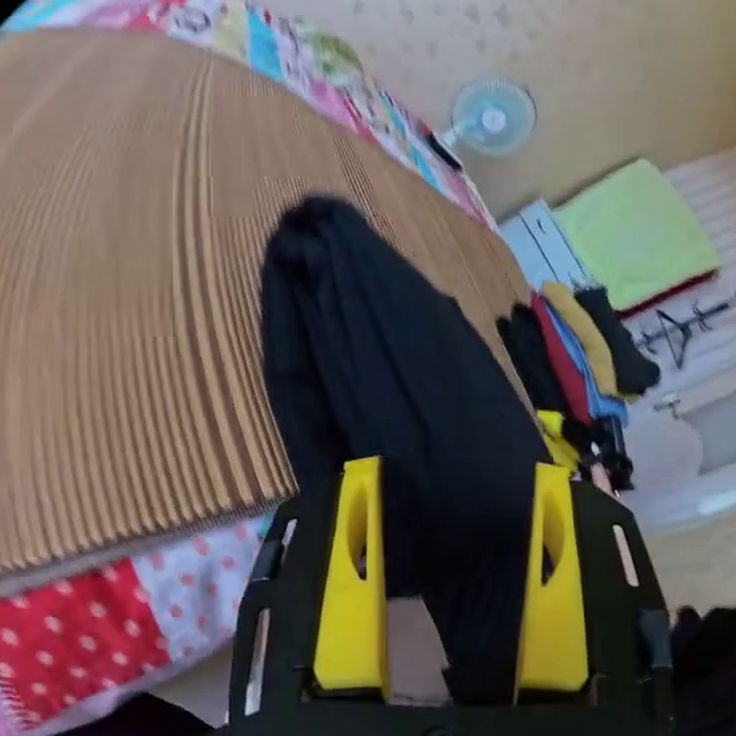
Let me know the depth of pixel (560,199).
2.11 metres

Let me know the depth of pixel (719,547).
0.79 metres

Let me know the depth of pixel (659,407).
1.78 metres

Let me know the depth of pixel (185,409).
0.23 metres

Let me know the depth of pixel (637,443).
1.88 metres

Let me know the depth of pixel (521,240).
2.12 metres

